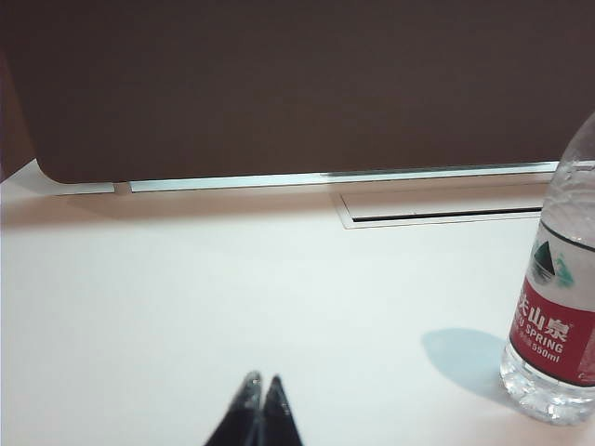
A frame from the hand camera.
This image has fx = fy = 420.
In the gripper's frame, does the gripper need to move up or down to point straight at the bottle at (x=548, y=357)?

down

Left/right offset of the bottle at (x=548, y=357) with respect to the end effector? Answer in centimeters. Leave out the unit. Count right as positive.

15.7

